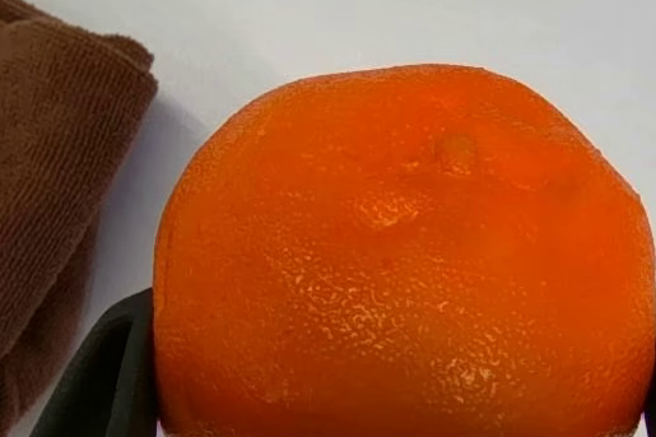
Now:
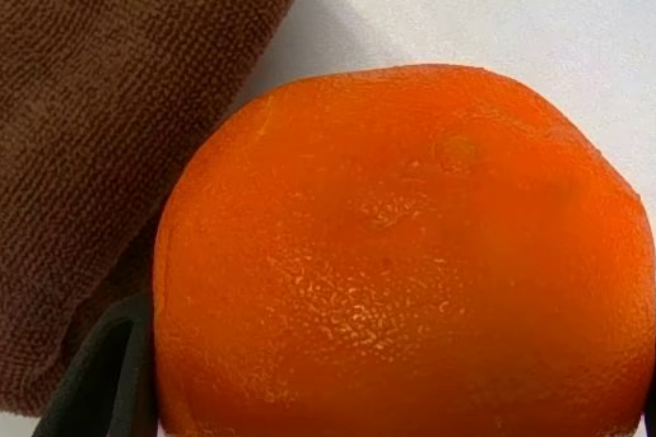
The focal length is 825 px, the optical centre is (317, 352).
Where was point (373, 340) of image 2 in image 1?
moved
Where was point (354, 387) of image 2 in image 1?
moved
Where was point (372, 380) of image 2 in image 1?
moved
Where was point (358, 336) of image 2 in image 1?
moved
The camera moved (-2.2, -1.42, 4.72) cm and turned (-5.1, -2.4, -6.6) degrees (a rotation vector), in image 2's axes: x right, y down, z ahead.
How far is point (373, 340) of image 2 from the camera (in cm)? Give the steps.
Match in image 1: it moved, so can't triangulate
Estimated depth ≈ 9.6 cm
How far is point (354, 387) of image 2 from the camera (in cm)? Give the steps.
Match in image 1: it moved, so can't triangulate
Estimated depth ≈ 9.7 cm
